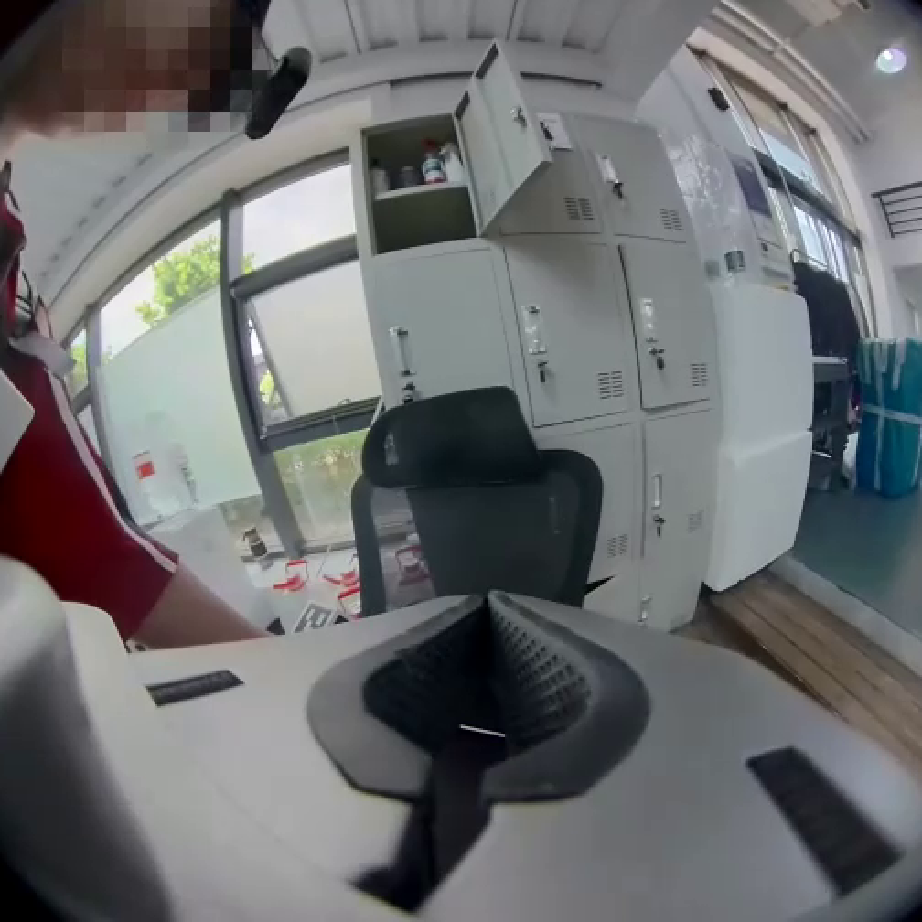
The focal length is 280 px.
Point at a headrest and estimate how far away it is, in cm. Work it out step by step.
Location: (461, 439)
Edge pixels: (447, 395), (453, 485)
Span in pixels = √((453 − 447)² + (485 − 395)²) = 90 px
Actual span ≈ 17.2 cm
Distance = focal length × actual span / span in pixels = 280 × 17.2 / 90 = 53.5 cm
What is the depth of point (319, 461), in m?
1.38
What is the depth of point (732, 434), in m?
0.68
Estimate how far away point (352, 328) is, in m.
1.26
